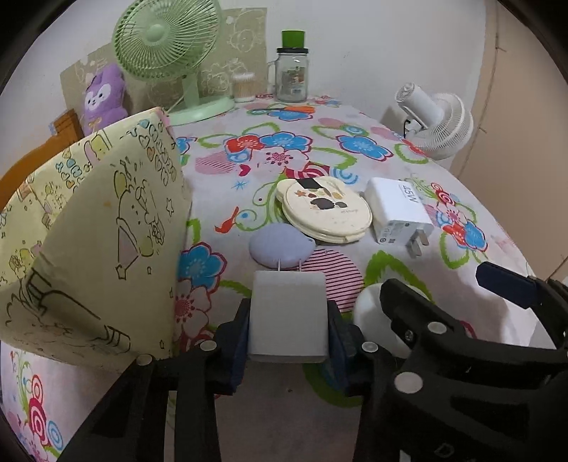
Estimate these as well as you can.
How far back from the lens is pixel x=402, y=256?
About 6.0 inches
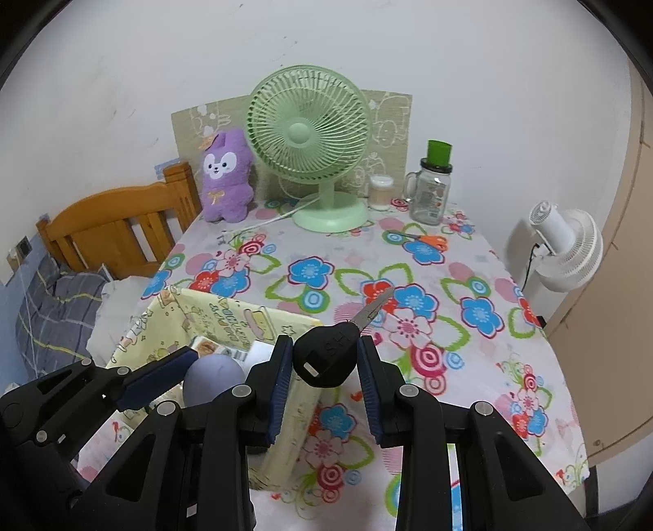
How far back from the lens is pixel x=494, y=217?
About 25.6 inches
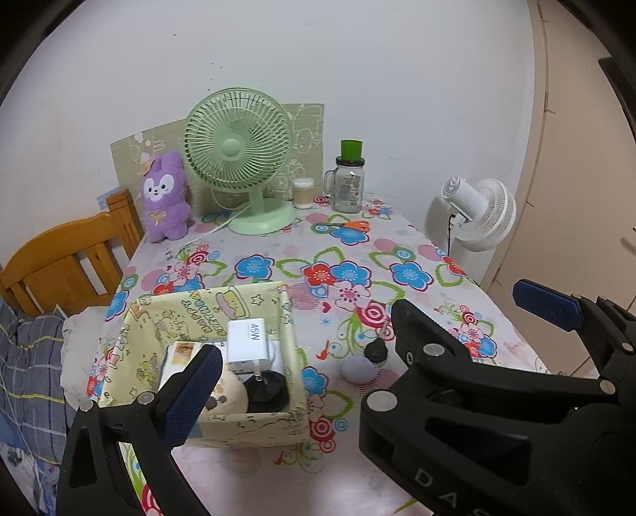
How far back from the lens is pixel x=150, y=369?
About 8.9 inches
